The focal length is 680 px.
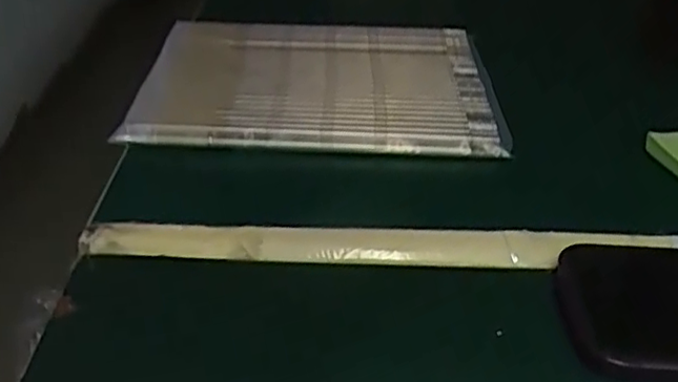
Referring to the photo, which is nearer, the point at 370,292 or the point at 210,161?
the point at 370,292

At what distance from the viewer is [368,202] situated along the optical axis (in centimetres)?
48.3

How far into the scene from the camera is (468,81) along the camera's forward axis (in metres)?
0.526

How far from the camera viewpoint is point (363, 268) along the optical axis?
36.1 centimetres

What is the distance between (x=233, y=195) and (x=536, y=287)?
21.4 centimetres

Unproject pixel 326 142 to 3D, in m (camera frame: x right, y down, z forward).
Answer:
(-0.008, -0.032, 0.444)

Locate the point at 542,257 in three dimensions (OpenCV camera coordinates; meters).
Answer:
(0.113, 0.037, 0.381)

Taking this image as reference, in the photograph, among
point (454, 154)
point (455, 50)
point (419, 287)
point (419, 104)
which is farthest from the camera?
point (455, 50)

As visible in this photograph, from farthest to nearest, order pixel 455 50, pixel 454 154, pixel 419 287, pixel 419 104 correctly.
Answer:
pixel 455 50
pixel 419 104
pixel 454 154
pixel 419 287

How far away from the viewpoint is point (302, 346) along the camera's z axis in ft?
1.267

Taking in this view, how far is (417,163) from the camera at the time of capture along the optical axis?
1.475 feet

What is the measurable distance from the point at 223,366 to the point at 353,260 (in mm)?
99

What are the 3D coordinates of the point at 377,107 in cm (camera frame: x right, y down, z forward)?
(2.7, -5.9, 48.2)

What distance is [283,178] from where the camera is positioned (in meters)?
0.462

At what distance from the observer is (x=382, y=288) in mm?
368

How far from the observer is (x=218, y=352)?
0.380m

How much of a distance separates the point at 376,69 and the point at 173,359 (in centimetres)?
28.2

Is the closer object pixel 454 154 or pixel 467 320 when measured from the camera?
pixel 467 320

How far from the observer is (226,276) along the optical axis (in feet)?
1.182

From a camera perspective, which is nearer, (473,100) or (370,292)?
(370,292)

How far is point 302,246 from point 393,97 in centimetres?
17.8

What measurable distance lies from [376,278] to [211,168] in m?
0.149

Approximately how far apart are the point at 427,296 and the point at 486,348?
0.046 m
